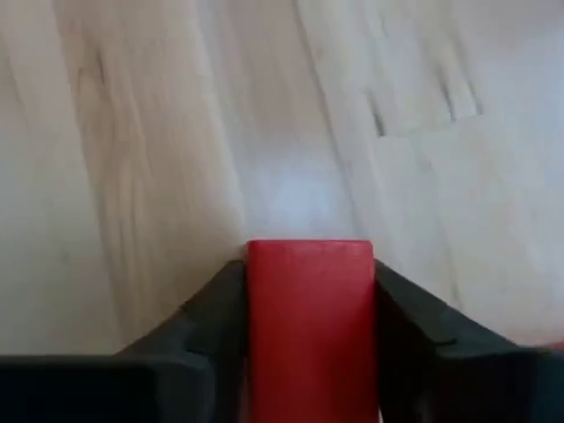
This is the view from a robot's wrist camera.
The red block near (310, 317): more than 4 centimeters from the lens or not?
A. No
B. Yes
B

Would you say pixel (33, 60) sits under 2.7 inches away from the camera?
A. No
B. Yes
A

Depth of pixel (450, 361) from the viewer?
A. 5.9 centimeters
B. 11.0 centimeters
A

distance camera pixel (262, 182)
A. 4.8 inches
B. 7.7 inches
A

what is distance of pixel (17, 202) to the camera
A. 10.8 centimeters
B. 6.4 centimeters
A

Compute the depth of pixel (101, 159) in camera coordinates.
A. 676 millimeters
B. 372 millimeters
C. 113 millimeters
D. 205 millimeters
C

